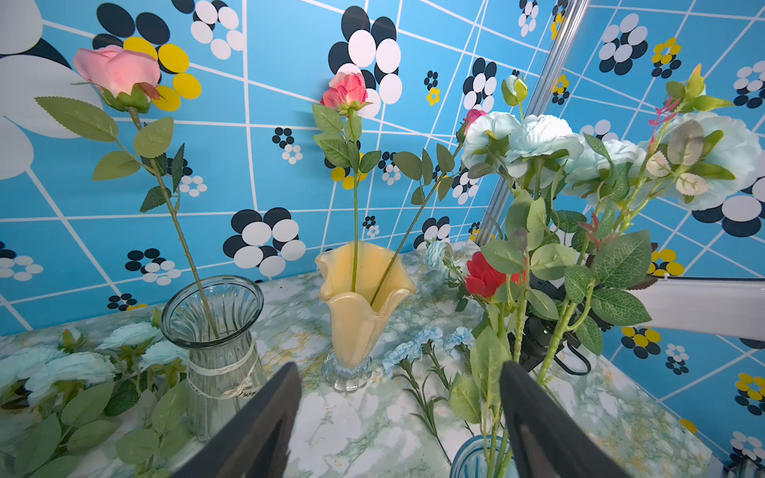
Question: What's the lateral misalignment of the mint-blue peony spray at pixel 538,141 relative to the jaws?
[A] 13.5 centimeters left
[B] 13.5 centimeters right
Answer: B

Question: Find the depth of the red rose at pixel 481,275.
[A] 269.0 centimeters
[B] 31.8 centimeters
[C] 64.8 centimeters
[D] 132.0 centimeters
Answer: B

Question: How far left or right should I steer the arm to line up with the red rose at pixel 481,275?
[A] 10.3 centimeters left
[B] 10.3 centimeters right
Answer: B

